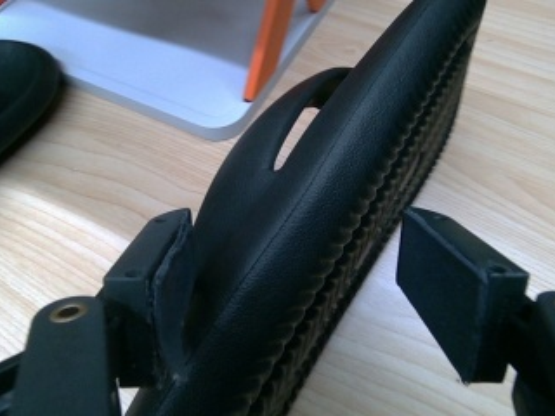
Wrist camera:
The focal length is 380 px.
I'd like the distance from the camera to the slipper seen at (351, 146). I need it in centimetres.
roughly 9.7cm
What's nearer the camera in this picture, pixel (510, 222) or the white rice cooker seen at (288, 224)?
white rice cooker not visible
